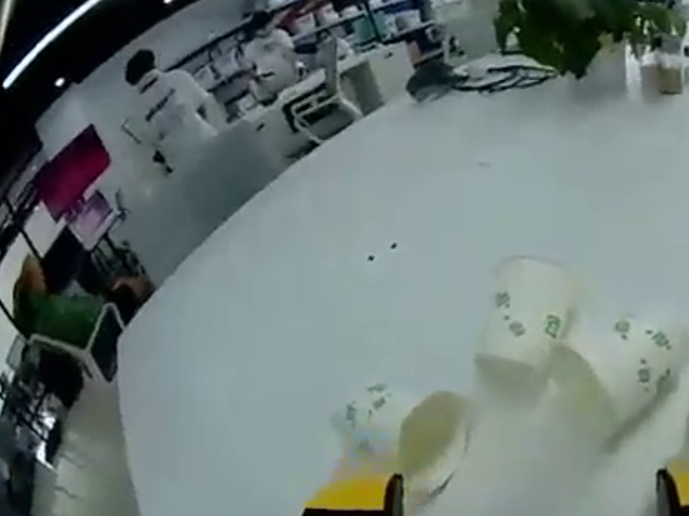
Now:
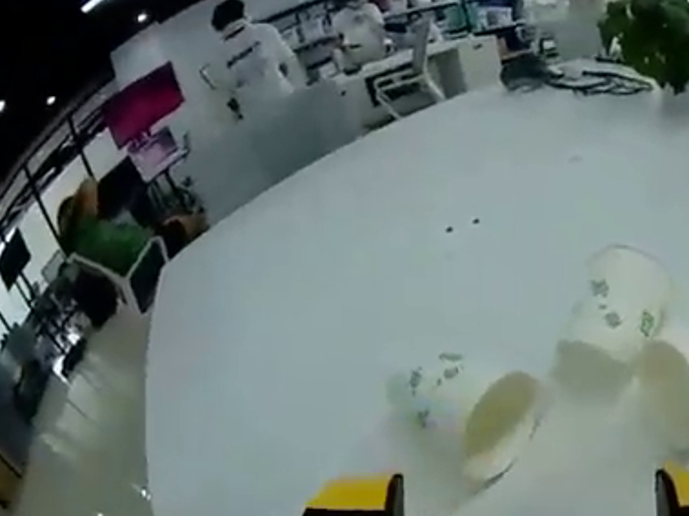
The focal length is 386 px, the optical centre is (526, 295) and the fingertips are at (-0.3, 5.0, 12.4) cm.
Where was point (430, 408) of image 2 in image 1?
[368, 437]
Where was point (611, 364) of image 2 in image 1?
[525, 370]
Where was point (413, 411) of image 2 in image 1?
[356, 441]
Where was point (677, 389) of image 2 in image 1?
[588, 386]
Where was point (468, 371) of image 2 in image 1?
[393, 399]
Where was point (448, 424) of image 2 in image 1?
[384, 449]
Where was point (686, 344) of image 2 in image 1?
[586, 343]
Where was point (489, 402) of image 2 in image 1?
[414, 425]
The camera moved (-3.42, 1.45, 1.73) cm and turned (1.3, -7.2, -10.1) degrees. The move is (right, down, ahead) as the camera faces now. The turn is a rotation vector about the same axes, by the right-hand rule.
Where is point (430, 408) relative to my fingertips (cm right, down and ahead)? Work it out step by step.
In image 1: (368, 437)
Lens distortion: too large to triangulate
Depth by eye ≈ 21.1 cm
Right of the camera ≈ -5.5 cm
Down from the camera ≈ 6.5 cm
Offset = (right, down, depth) - fingertips = (-5.5, 6.5, 21.1) - (-0.3, 5.0, 12.4) = (-5.2, 1.5, 8.7) cm
Would the fingertips close on that exact spot? no
